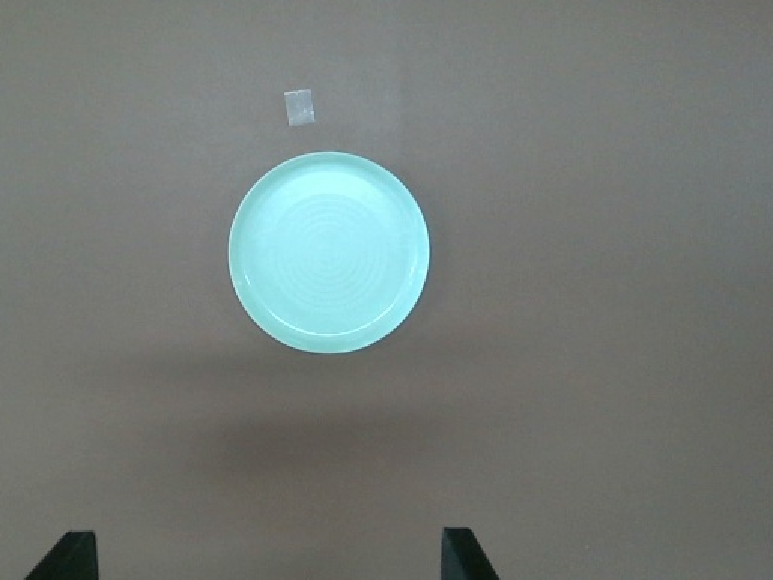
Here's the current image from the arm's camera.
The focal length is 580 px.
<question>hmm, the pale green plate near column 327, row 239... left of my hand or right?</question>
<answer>Right</answer>
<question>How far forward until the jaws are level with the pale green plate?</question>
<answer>39.1cm</answer>
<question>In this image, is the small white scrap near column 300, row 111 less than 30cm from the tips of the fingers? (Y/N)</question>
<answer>N</answer>
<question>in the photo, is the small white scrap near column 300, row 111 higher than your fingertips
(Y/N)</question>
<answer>Y</answer>
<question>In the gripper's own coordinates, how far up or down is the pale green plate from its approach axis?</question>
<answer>10.5cm up</answer>
